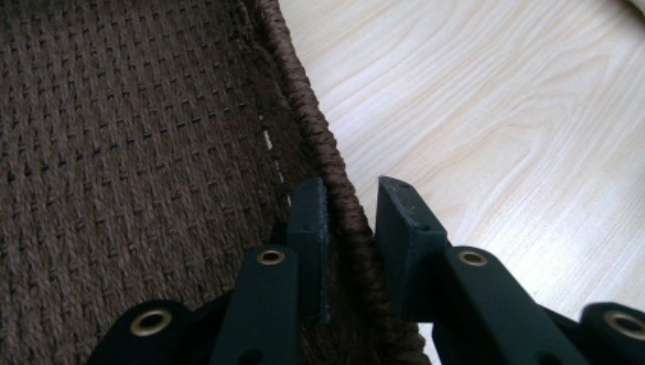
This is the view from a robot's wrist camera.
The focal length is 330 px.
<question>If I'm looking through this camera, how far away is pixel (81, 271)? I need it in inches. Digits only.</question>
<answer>7.8</answer>
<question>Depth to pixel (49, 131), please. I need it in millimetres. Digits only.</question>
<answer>239</answer>
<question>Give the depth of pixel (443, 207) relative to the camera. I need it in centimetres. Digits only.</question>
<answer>22.6</answer>
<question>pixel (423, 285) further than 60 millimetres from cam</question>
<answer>yes</answer>
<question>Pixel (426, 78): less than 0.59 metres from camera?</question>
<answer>yes</answer>
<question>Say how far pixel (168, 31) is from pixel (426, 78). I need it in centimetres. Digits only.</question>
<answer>22.3</answer>
